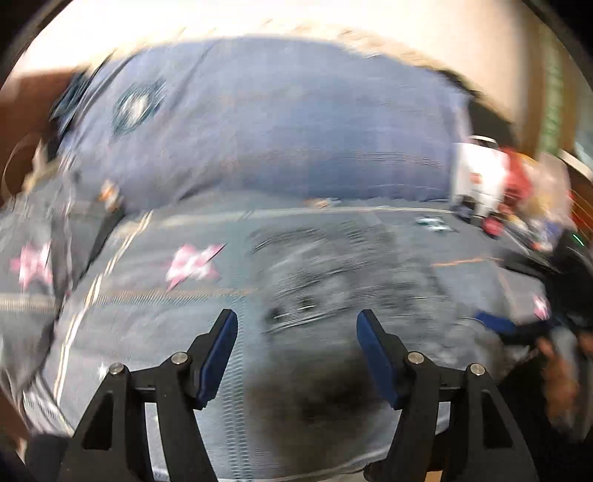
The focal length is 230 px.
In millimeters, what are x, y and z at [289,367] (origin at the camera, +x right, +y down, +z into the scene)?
(-5, 91, 168)

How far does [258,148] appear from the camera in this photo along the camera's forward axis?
0.47 meters

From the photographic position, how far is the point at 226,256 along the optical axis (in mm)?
283

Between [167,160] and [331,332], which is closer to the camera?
[331,332]

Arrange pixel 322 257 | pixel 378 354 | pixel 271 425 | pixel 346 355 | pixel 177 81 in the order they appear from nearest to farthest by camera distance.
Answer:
pixel 378 354
pixel 271 425
pixel 346 355
pixel 322 257
pixel 177 81

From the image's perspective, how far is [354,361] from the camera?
173 millimetres

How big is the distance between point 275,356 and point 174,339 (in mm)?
99

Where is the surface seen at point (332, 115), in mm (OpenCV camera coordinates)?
(91, -339, 478)

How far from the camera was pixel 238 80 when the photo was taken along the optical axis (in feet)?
1.34

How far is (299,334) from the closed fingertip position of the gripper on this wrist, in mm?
71

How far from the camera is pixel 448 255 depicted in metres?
0.31

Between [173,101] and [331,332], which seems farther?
[173,101]

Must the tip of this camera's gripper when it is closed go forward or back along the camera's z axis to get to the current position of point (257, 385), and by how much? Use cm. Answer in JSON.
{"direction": "forward", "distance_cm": 2.6}

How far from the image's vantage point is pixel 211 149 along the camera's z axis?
449mm

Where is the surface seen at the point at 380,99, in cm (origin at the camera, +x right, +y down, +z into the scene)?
(23.3, -42.2, 48.1)

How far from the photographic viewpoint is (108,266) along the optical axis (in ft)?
0.85

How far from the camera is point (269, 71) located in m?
0.41

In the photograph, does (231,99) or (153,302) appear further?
(231,99)

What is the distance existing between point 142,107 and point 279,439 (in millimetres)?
652

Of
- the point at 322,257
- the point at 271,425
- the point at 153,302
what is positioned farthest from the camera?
the point at 322,257

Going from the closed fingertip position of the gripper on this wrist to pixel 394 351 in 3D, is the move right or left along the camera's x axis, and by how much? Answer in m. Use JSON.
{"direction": "right", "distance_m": 0.039}

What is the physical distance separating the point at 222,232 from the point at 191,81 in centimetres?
40.4

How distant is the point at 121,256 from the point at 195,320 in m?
0.20

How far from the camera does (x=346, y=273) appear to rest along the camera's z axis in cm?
25.6

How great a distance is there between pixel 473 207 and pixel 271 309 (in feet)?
1.80

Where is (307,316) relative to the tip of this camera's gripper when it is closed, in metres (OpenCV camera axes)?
(0.012, 0.023, 0.076)

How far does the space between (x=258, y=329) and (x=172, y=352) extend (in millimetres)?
85
